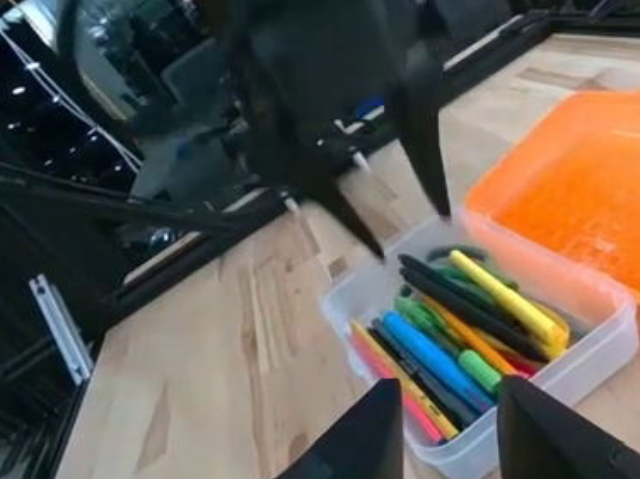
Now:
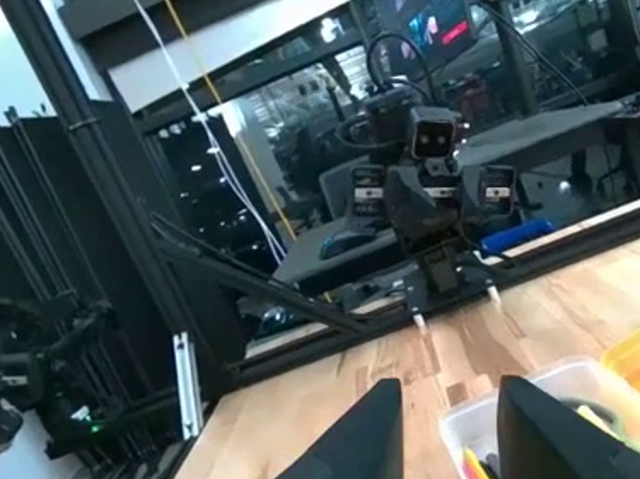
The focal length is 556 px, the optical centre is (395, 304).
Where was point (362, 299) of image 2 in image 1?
[233, 196]
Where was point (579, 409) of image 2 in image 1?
[453, 257]
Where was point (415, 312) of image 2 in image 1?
[285, 197]
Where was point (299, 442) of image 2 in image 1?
[193, 356]
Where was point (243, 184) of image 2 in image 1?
[76, 100]
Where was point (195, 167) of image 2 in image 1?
[17, 90]
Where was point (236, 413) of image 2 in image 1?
[124, 344]
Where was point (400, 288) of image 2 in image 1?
[266, 176]
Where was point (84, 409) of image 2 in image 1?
out of view
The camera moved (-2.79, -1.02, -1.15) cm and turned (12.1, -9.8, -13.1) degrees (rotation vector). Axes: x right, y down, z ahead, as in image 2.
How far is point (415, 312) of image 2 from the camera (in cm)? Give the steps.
Same point in image 1: (285, 197)
Lens distortion: small
With the camera's turn undone = (285, 197) rotated by (-12.1, 9.8, 13.1) degrees = (395, 305)
Disparity in x = 395 − 415 = -20 px
Pixels from centre = 395 − 395 = 0 px
Depth = (focal length × move right − pixels from centre × move ahead) ÷ disparity = (556 × (-2.79) − 0 × (-1.15)) ÷ (-20) = (-1551.24 − 0) ÷ (-20) = -1551.24 ÷ (-20) = 77.6 cm
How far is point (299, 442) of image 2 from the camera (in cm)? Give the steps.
Same point in image 1: (193, 356)
Lens distortion: small
With the camera's turn undone = (193, 356) rotated by (-12.1, 9.8, 13.1) degrees = (270, 436)
Disparity in x = 270 − 299 = -29 px
Pixels from centre = 270 − 395 = -125 px
Depth = (focal length × move right − pixels from centre × move ahead) ÷ disparity = (556 × (-2.79) − (-125) × (-1.15)) ÷ (-29) = (-1551.24 − 143.75) ÷ (-29) = -1694.99 ÷ (-29) = 58.4 cm
